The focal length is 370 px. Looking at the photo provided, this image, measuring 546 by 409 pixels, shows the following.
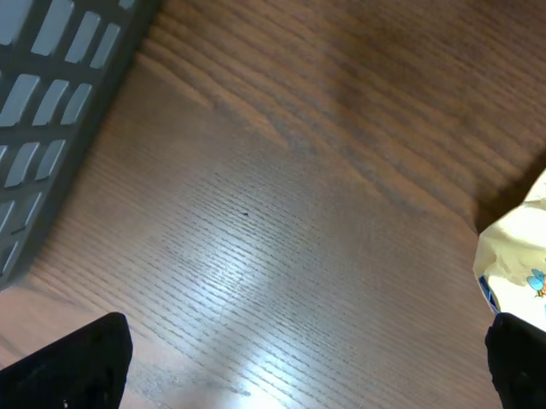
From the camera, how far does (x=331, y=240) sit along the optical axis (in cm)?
25.8

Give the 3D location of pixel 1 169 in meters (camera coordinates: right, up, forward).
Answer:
(-0.128, 0.016, 0.186)

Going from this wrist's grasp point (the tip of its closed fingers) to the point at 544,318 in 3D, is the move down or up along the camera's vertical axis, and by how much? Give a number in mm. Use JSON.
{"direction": "down", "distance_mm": 33}

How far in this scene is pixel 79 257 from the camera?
0.289 m

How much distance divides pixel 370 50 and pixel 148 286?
23.0 centimetres

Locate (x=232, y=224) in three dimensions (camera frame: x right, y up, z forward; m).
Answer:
(-0.028, -0.014, 0.267)

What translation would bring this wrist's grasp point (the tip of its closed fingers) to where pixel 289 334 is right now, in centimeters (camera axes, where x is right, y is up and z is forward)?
(0.5, -6.3, 17.9)

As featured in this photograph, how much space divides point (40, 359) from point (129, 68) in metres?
0.231

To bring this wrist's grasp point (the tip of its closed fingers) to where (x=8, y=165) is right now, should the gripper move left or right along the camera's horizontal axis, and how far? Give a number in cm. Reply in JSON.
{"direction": "left", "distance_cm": 13.5}

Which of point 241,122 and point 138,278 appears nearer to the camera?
point 241,122

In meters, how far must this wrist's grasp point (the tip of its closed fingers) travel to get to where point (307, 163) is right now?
0.170

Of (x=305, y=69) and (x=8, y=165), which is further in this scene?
(x=305, y=69)

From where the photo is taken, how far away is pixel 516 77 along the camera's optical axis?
223 mm

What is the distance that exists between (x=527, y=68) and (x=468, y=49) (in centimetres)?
4.0

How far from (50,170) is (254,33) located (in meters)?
0.152

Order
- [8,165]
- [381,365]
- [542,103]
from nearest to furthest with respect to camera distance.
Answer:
[8,165] < [542,103] < [381,365]

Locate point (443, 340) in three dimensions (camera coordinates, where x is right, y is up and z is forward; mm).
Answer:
(124, -99, 257)

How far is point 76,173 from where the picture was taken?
0.278 m

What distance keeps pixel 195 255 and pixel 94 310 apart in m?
0.094

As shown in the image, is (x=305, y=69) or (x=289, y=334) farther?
(x=289, y=334)

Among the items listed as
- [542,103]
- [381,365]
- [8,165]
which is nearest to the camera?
[8,165]

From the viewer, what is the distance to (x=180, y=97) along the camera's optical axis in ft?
0.848

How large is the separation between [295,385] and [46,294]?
204 millimetres

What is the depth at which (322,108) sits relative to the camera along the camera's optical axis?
0.804 feet

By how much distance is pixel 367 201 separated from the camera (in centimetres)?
25.0

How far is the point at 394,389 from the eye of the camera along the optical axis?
26.9cm

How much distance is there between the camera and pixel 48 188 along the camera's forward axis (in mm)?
241
